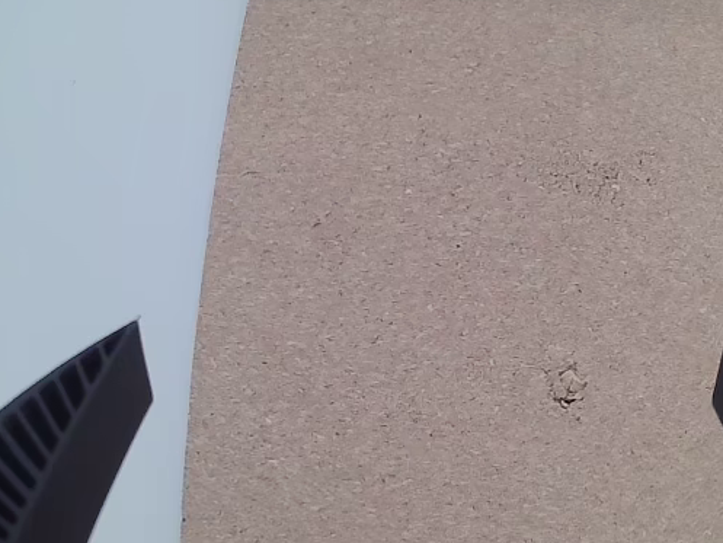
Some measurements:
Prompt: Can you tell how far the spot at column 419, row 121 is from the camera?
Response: 269 mm.

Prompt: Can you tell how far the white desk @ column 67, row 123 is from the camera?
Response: 277 mm.

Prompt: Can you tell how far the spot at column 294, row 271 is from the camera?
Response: 260 mm.

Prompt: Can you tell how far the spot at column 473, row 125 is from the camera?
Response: 268 mm.

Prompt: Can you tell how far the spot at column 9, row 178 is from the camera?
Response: 274 mm.

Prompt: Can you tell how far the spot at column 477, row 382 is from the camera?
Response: 249 mm.

